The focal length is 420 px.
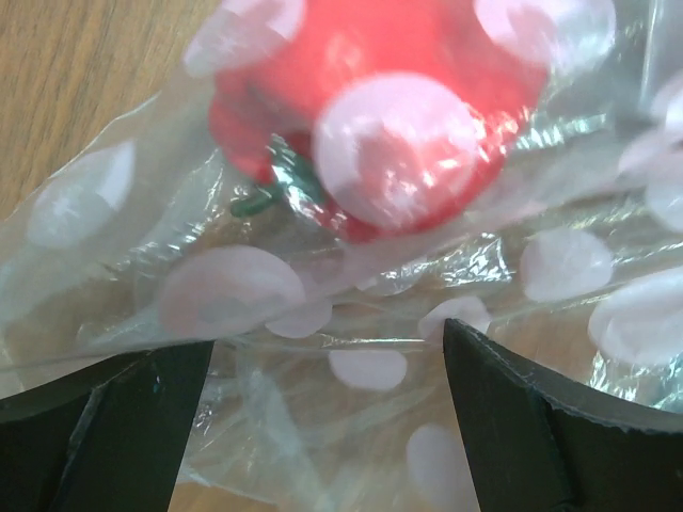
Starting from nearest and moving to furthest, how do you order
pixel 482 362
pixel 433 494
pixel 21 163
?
1. pixel 482 362
2. pixel 21 163
3. pixel 433 494

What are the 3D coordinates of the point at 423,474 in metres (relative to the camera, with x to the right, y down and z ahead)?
(0.031, 0.089, 0.171)

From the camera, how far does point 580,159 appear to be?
14.6 centimetres

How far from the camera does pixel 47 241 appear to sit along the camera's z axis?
138mm

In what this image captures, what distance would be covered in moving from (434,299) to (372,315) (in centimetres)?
2.4

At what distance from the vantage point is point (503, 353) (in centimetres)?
10.7

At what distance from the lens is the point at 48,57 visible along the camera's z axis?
0.408 ft

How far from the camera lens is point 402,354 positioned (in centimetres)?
16.2

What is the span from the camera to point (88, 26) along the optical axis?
12.5 centimetres

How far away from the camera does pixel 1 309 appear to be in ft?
0.455

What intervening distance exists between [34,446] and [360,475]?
132 millimetres

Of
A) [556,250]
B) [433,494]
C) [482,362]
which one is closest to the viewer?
[482,362]

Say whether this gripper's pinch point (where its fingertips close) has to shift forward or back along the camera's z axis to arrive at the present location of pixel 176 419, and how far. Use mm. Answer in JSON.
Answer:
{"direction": "back", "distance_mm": 30}

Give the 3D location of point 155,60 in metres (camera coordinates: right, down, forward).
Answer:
(-0.061, -0.063, 0.131)

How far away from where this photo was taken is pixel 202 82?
0.133 metres

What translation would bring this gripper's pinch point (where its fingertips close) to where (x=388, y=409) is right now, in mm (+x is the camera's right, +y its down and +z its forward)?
(25, 36, 21)

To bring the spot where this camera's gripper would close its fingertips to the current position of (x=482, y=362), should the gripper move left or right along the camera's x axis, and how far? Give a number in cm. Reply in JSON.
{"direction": "right", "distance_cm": 4.3}

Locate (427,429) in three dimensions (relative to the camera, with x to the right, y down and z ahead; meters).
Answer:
(0.032, 0.069, 0.169)

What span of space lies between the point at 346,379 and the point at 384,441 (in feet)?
0.106

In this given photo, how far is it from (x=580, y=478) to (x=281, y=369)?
11.5cm

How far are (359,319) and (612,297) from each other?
9.7 centimetres

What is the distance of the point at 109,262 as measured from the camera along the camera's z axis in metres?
0.139

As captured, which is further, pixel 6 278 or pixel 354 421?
pixel 354 421

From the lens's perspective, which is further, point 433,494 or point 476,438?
point 433,494

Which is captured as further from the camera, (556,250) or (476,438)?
(556,250)

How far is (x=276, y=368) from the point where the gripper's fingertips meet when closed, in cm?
2.9

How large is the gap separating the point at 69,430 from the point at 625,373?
182 millimetres
